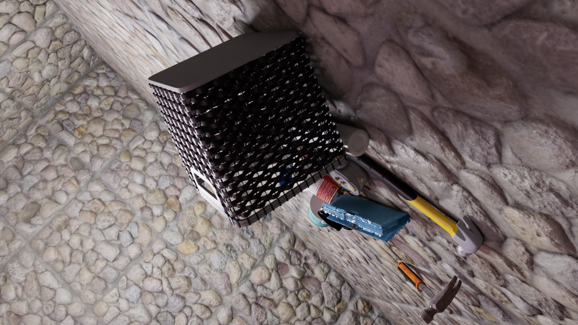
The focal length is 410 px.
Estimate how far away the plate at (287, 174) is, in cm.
122.8
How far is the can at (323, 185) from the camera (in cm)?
108.5
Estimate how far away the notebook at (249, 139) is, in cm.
116.6
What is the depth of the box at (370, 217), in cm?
104.3
